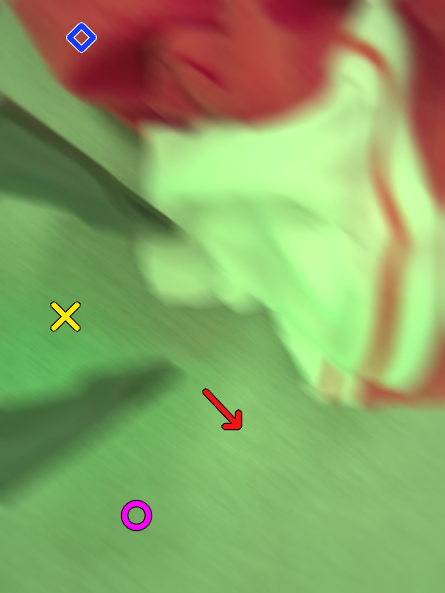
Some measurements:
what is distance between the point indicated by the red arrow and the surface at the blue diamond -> ~137 millimetres
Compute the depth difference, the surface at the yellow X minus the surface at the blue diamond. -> ~37 millimetres
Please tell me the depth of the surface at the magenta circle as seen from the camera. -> ~116 millimetres
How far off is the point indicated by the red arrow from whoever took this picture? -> ~125 millimetres
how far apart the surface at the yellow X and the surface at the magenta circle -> ~83 millimetres
